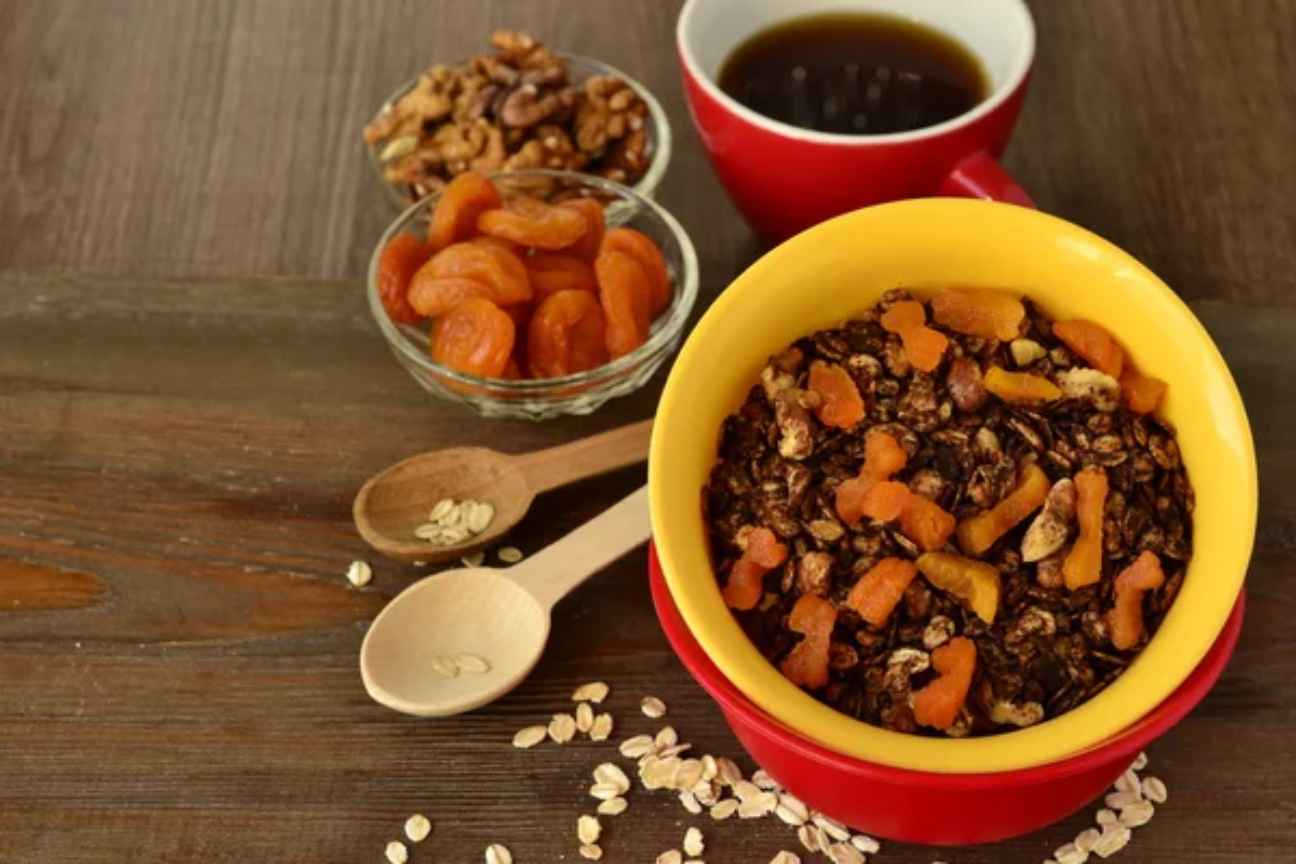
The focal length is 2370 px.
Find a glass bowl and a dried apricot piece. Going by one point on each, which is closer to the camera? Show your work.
Glass bowl: pixel (567, 385), depth ≈ 66.3 cm
Dried apricot piece: pixel (1089, 530), depth ≈ 57.3 cm
Depths: 57.3 < 66.3
Answer: dried apricot piece
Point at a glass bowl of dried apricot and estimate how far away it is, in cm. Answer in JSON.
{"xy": [532, 292], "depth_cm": 67.0}
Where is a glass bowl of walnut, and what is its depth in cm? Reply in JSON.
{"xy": [517, 122], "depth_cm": 72.9}
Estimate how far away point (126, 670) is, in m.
0.632
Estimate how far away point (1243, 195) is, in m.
0.754
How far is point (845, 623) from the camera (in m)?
0.576
